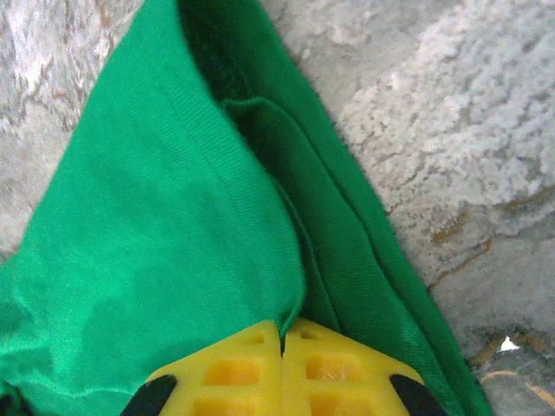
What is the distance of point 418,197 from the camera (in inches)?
2.86

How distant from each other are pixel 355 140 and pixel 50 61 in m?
0.127

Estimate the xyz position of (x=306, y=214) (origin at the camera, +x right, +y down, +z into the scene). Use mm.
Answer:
(7, 1, 83)

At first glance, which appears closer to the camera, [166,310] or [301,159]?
[301,159]

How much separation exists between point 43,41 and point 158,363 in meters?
0.134

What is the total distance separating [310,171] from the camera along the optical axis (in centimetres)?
8.0

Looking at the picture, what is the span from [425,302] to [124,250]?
9.4 centimetres

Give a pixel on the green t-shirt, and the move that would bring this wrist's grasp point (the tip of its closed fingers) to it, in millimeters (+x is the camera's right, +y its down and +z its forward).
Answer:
(173,225), offset (-32, -30, 7)

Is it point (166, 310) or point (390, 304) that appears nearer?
point (390, 304)

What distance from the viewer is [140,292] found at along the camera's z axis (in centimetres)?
12.4

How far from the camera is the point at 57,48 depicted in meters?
0.126

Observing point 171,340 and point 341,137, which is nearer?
point 341,137

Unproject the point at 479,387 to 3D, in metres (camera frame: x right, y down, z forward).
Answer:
(0.047, 0.042, 0.078)

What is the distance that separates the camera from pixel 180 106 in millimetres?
79

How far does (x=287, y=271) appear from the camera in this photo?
8.4 cm

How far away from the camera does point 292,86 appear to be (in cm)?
7.8

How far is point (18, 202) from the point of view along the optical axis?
18.8 cm
